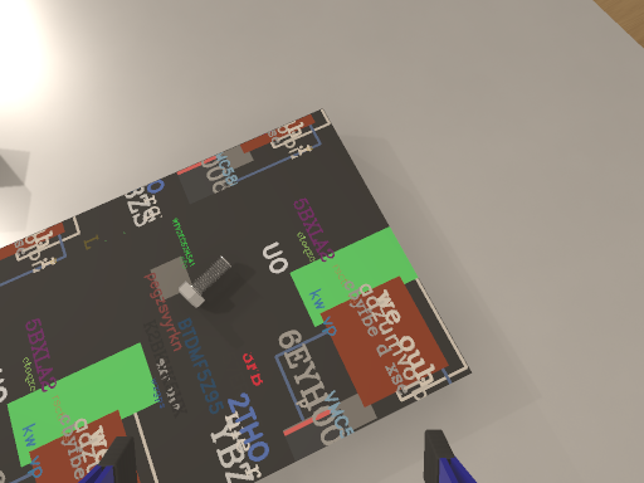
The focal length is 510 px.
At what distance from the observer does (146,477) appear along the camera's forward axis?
225mm

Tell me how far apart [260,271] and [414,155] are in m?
0.118

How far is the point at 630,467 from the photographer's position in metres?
0.238

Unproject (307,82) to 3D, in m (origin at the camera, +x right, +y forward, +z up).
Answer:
(-0.009, 0.326, 0.102)

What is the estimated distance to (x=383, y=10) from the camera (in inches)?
13.48

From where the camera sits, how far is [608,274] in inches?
10.66

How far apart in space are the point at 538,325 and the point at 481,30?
19.3 centimetres

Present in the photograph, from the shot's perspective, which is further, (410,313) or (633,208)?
(633,208)

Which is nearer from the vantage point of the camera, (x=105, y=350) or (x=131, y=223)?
(x=105, y=350)

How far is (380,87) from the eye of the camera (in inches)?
12.64

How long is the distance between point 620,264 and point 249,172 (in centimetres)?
20.5

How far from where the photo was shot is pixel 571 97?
12.20 inches

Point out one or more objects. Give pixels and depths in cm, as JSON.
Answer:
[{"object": "book", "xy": [229, 361], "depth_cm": 24.0}, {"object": "bolt", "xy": [203, 282], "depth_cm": 24.6}]

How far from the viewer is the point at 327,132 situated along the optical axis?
0.280 meters

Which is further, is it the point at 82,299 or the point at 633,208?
the point at 633,208

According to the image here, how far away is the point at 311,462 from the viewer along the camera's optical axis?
0.248 meters

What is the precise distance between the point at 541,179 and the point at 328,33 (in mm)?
166

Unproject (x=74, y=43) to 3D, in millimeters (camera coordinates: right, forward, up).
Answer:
(-170, 350, 136)
